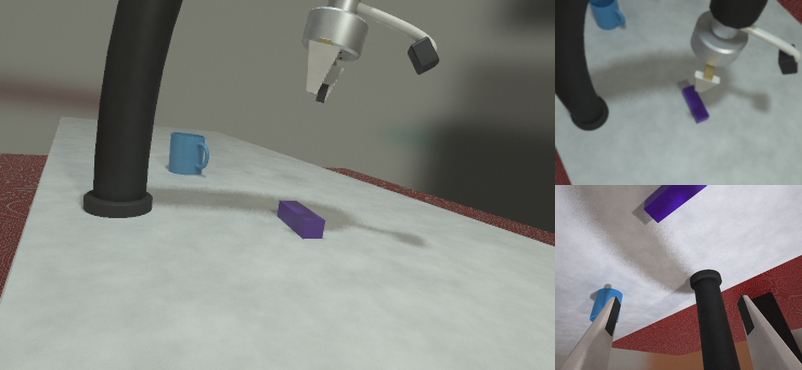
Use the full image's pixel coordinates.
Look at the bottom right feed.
**For this image, determine the depth of the mug at <601, 301>. In meters, please. Format: JSON**
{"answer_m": 0.434}

**Could you work out the distance between the mug at <601, 301> and point <660, 233>? In meters, please. Format: JSON**
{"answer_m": 0.274}

**Determine whether the block at <672, 195> is located at a distance greater than 0.5 meters from the camera. Format: JSON**
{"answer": false}

**How far does the camera sit from point <765, 251>? In meters, please. Format: JSON**
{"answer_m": 0.371}

**Is point <671, 237> set back farther from the camera than point <745, 270>? Format: JSON**
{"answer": false}

